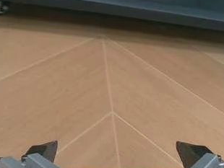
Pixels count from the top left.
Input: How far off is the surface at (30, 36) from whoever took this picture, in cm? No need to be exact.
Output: Approximately 49 cm.
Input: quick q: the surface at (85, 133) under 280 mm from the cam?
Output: no
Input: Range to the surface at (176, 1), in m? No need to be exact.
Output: The depth is 0.53 m.
